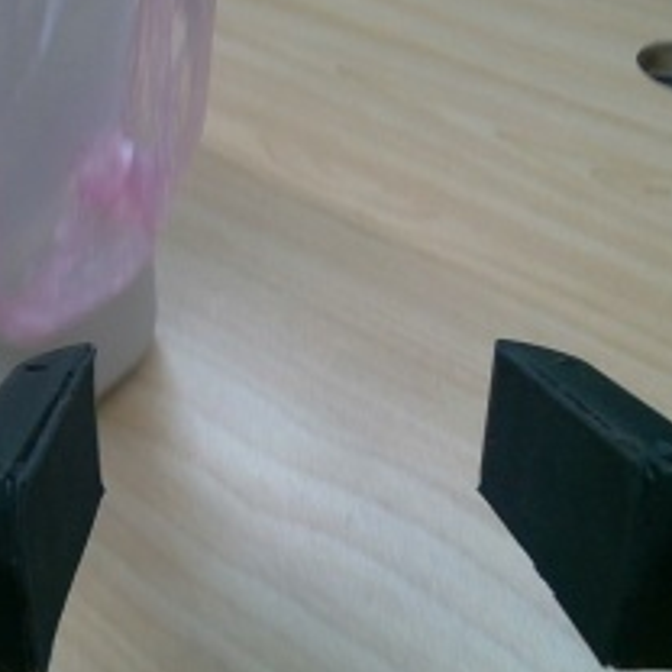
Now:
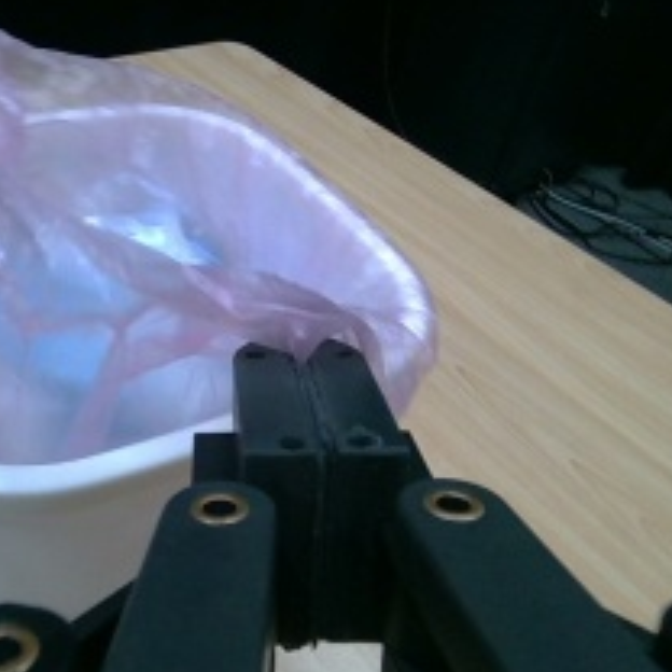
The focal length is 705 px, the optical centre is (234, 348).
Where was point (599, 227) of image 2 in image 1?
hidden
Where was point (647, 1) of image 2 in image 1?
out of view
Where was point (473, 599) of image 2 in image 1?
on the gripper
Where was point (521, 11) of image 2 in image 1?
out of view
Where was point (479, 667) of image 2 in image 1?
on the gripper
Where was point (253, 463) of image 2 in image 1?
on the gripper
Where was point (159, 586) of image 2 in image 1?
on the gripper
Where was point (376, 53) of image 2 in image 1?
out of view
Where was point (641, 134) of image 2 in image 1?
out of view
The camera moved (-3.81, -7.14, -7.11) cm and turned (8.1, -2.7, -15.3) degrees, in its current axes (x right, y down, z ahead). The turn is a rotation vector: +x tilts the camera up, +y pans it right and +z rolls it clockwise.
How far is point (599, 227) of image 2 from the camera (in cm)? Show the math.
Same point in image 1: hidden, so can't triangulate
Depth by eye ~ 185.7 cm
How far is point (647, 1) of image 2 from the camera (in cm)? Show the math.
Same point in image 1: out of view, so can't triangulate
Depth by eye ~ 161.2 cm
